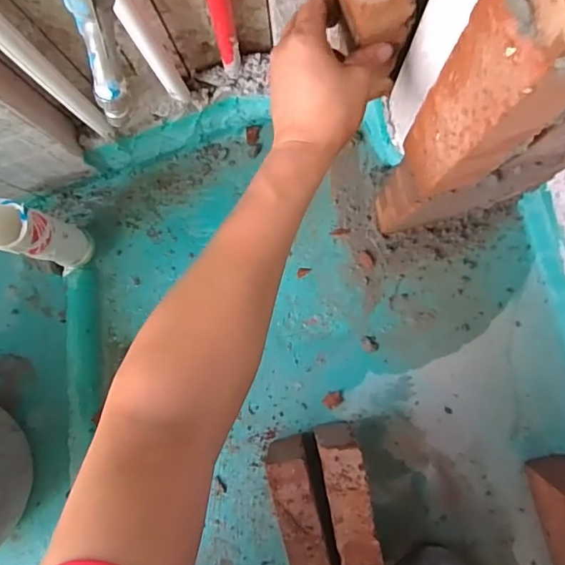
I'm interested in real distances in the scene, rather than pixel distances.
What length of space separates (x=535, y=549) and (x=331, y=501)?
284 millimetres

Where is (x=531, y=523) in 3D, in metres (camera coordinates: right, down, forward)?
(0.305, 0.298, 0.645)

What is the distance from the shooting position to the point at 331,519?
55.6 cm

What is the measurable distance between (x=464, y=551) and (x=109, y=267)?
1.956 ft

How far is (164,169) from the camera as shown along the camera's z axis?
0.69 meters

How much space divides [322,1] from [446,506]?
591 mm

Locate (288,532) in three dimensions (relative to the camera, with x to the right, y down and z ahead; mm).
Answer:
(6, 278, 557)

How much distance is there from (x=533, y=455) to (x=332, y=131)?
50.1cm

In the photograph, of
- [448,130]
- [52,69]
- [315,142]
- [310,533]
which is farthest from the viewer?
[310,533]

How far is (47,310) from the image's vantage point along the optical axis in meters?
0.69

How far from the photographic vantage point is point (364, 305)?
0.67 metres

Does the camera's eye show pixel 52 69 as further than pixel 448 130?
Yes

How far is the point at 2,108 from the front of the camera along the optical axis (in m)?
0.44

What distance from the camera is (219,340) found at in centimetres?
31.8

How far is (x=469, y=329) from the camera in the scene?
26.07 inches

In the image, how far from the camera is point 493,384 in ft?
2.15

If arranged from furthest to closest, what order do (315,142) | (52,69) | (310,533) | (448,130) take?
(310,533), (52,69), (315,142), (448,130)

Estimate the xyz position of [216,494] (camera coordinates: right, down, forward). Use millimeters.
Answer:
(-88, 282, 658)

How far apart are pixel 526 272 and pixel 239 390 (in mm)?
467

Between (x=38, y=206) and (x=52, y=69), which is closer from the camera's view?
(x=52, y=69)

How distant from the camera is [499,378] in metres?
0.66

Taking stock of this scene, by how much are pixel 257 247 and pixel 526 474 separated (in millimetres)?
507

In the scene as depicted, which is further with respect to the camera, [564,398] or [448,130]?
[564,398]
